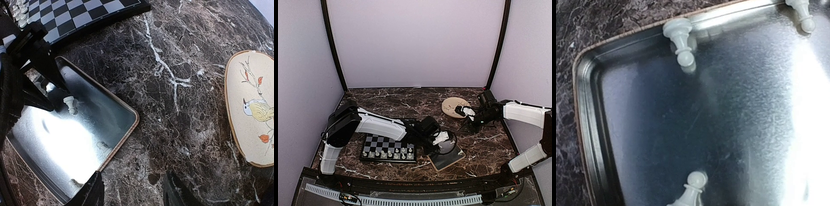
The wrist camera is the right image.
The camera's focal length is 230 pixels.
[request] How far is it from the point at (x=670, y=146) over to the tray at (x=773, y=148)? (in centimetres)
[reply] 5.1cm.
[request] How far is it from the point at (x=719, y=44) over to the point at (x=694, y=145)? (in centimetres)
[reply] 5.5cm.
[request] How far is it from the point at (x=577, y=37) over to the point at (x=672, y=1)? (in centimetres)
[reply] 7.0cm.
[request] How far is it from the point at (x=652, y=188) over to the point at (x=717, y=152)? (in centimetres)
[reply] 3.7cm.
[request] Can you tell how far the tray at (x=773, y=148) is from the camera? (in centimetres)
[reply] 10.5cm.
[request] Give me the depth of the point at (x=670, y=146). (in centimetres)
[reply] 11.3cm.
